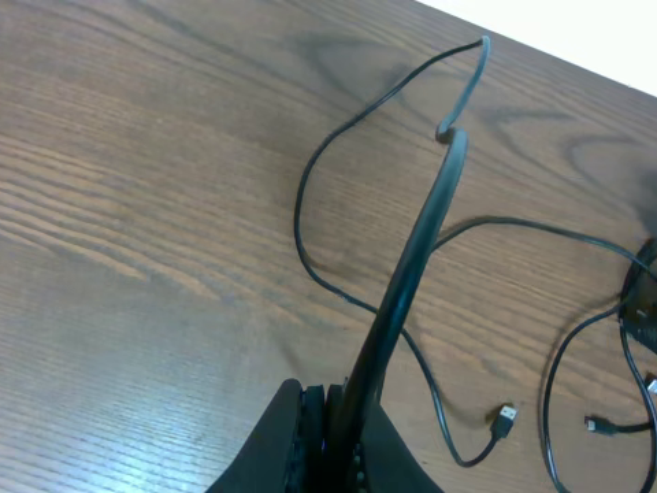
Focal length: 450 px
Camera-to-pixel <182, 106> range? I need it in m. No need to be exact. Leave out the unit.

0.39

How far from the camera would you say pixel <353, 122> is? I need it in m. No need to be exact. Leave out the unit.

0.42

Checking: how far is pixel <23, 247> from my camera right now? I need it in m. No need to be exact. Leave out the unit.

0.35

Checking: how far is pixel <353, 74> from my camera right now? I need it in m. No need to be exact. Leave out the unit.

0.43

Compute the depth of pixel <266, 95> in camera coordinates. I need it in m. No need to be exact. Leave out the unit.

0.41

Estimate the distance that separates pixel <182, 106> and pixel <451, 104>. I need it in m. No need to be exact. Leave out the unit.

0.26

